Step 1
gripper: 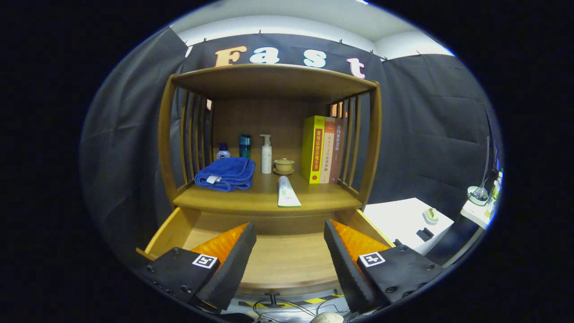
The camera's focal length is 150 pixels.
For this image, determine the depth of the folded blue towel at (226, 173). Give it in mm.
Around 473mm.
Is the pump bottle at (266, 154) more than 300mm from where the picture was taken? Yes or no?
Yes.
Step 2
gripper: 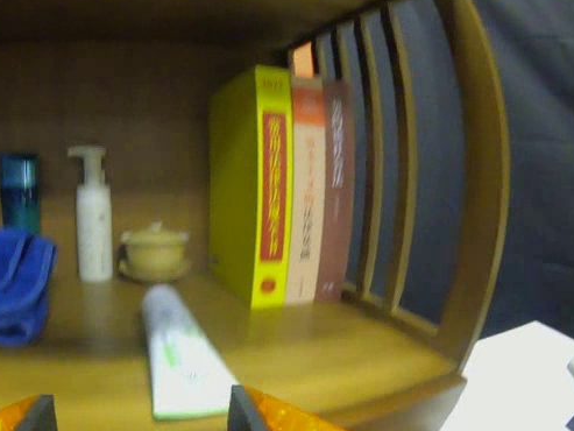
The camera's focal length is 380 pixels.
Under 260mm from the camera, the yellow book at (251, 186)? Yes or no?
No.
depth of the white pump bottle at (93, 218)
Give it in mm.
Around 437mm.
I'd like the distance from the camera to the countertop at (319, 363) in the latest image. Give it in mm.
Around 300mm.
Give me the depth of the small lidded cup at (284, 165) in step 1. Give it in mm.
Around 642mm.
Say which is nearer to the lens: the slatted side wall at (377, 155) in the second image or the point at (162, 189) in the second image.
The slatted side wall at (377, 155) in the second image.
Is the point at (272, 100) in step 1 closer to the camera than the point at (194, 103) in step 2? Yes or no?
No.
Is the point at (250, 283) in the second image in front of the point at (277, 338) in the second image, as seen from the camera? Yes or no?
No.
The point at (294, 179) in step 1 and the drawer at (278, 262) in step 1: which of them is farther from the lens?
The point at (294, 179) in step 1.
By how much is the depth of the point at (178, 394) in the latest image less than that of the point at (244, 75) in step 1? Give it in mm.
103mm.
